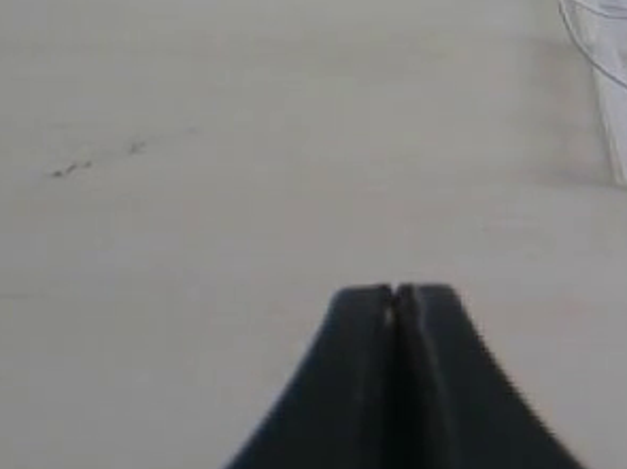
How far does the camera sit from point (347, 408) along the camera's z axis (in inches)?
3.59

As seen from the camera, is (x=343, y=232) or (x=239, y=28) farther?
(x=239, y=28)

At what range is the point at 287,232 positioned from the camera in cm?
36.1

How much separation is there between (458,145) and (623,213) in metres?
0.067

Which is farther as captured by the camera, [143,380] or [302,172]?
[302,172]

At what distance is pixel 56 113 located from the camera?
1.275ft

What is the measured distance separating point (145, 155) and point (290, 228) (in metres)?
0.060

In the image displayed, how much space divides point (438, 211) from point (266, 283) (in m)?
0.072

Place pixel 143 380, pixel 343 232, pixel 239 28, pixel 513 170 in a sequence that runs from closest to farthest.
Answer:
1. pixel 143 380
2. pixel 343 232
3. pixel 513 170
4. pixel 239 28

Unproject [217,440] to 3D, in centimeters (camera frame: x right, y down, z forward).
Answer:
(-2.6, 5.6, 30.3)

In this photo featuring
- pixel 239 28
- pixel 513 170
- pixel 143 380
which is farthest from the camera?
pixel 239 28

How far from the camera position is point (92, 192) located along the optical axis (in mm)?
364

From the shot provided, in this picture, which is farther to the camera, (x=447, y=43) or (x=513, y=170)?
(x=447, y=43)

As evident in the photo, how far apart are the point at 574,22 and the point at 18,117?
25.3 centimetres

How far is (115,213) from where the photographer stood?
358 mm

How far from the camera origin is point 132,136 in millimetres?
385

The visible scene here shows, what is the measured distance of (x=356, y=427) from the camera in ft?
0.290

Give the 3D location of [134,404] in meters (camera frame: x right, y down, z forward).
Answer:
(-0.050, 0.047, 0.308)

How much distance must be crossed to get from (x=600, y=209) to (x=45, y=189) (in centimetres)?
19.9

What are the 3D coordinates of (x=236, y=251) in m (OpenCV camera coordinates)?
(-0.025, 0.005, 0.352)

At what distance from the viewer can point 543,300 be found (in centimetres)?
35.3

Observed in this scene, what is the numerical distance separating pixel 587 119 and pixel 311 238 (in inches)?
5.50

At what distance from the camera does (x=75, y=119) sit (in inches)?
15.25
